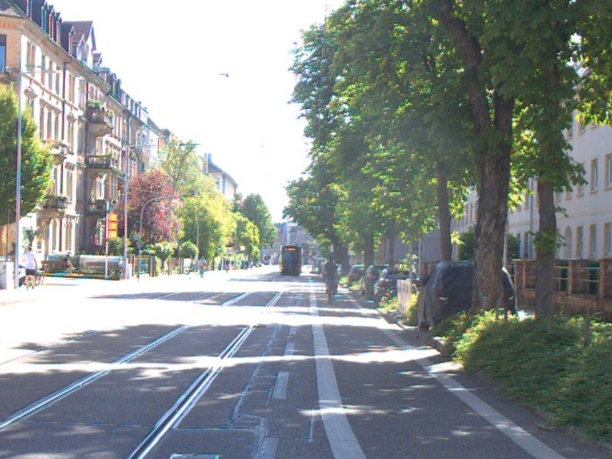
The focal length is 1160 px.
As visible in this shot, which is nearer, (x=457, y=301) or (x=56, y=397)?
(x=56, y=397)

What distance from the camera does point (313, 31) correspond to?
2413 inches

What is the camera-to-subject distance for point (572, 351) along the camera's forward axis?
44.3 feet

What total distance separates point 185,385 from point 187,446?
426cm

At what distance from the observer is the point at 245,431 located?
33.0ft

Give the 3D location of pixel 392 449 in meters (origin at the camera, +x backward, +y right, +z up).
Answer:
(-9.28, 0.69, -1.68)

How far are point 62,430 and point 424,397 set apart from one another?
4.69 meters

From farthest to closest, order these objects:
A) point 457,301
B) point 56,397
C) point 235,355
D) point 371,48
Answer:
point 371,48
point 457,301
point 235,355
point 56,397

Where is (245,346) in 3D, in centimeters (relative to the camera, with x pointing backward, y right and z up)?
(-1935, -103, -186)

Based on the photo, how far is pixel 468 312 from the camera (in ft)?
70.2

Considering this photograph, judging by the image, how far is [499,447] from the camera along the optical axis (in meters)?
9.58

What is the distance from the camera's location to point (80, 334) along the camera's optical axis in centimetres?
2047

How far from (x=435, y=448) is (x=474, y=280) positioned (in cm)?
1394

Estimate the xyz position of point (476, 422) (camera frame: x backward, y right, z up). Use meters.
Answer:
(-11.09, 1.61, -1.74)

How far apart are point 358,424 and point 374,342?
1088 cm

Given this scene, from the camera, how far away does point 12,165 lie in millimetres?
55690

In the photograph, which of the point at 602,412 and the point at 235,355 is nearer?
the point at 602,412

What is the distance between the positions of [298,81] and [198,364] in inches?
1893

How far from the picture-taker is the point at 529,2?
1593cm

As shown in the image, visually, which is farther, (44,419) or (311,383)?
(311,383)

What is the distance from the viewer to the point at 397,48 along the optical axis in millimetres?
30637

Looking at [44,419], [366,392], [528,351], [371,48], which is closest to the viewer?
[44,419]

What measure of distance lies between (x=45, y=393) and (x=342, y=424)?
11.7 feet
